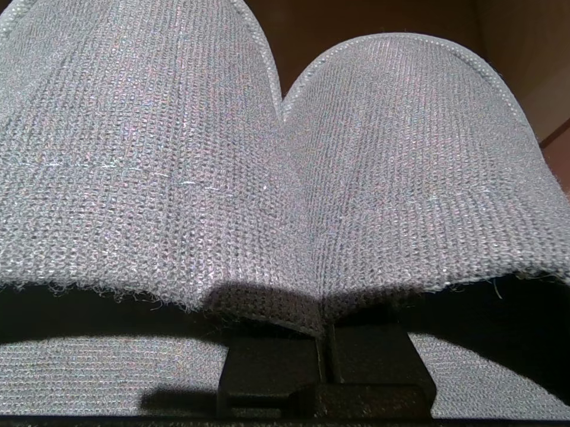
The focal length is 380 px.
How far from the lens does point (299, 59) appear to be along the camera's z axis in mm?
883

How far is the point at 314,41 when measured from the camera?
2.969 feet

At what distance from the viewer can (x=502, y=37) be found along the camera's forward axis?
0.869m

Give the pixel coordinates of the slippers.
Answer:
(269, 178)

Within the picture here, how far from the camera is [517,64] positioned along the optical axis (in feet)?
2.660
